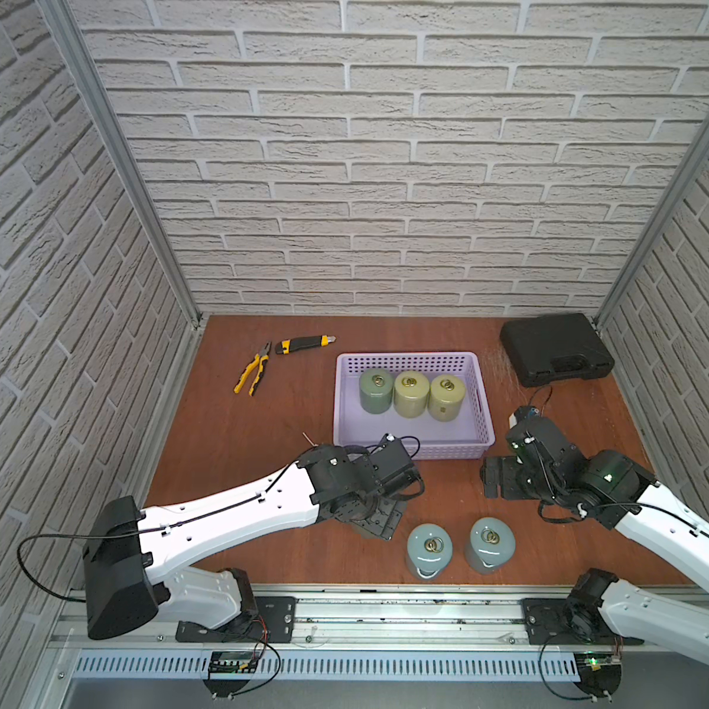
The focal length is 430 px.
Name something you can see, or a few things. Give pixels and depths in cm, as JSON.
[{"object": "blue-grey tea canister", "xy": [431, 547], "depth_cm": 74.6}, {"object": "black plastic tool case", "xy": [540, 351], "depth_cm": 107.3}, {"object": "yellow black utility knife", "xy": [286, 347], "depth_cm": 113.8}, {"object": "white ventilation grille strip", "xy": [187, 664], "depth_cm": 71.5}, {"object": "yellow black pliers", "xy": [262, 357], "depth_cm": 111.7}]
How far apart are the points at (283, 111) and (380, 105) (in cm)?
19.0
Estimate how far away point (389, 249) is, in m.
1.092
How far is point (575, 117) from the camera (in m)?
0.850
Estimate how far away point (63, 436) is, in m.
0.750
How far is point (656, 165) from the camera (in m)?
0.923
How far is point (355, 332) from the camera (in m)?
1.210
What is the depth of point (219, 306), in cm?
124.0
